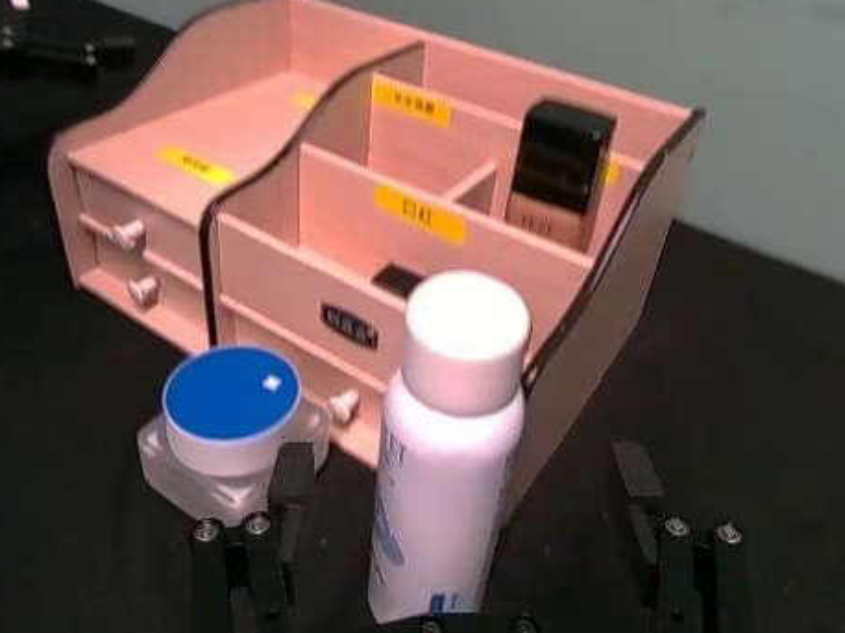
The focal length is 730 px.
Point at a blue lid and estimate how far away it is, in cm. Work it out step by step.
Position in the image: (233, 393)
Opposite edges: (163, 393), (300, 393)
Apparent span = 300 − 163 = 137 px
True span ≈ 5.3 cm
Distance from the camera = focal length × true span ÷ apparent span = 730 × 5.3 ÷ 137 = 28.2 cm
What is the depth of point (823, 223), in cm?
50.3
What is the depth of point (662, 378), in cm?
40.0
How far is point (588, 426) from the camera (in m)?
0.37
